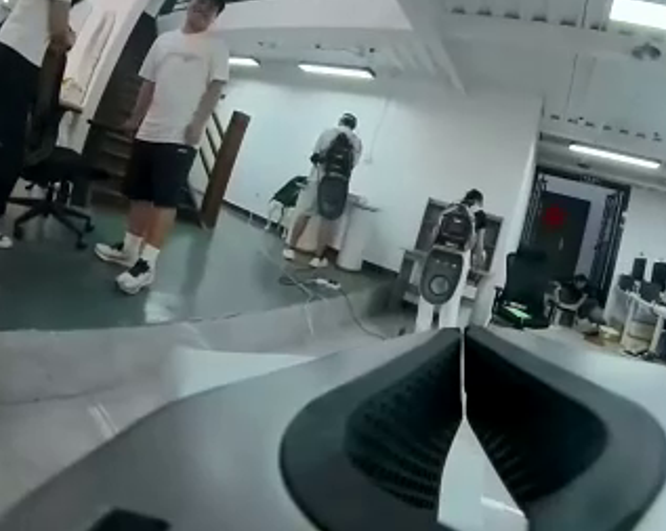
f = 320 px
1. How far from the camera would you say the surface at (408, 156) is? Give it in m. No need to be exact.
3.67m
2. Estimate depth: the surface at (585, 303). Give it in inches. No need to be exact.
162in
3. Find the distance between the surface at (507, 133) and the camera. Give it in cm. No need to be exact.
301cm
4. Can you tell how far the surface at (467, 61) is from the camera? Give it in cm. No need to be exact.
278cm
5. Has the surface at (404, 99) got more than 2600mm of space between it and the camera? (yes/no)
yes
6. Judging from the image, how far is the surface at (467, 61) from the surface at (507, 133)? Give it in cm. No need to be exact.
97cm
